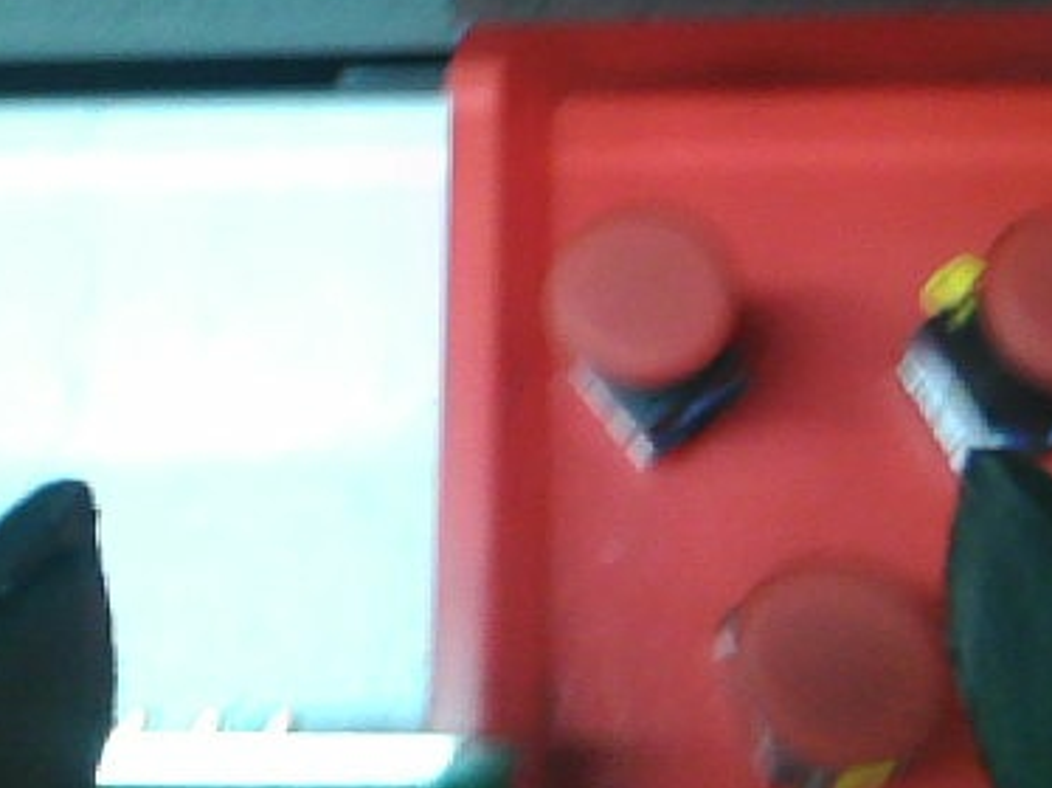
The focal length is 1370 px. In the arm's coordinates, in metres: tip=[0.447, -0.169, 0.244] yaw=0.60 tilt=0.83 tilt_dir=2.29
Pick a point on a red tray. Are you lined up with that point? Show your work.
Red tray: at (850, 153)
Spot straight below the gripper: (672, 766)
Offset right in the picture ≈ 0.059 m
Offset up in the picture ≈ 0.144 m
Picture right, in the arm's axes = (cos(yaw), sin(yaw)) = (cos(0.60), sin(0.60)) = (0.825, 0.565)
Picture up, in the arm's axes = (-sin(yaw), cos(yaw)) = (-0.565, 0.825)
Move = offset right × picture right + offset up × picture up = 0.059 × (0.825, 0.565) + 0.144 × (-0.565, 0.825) = (-0.033, 0.152) m
Goal = tip + move = (0.447, -0.169) + (-0.033, 0.152) = (0.414, -0.017) m
Distance to move = √((-0.033)² + 0.152²) = 0.156 m
Lined up (within 0.02 m)? 0.156 ≥ 0.02, so no
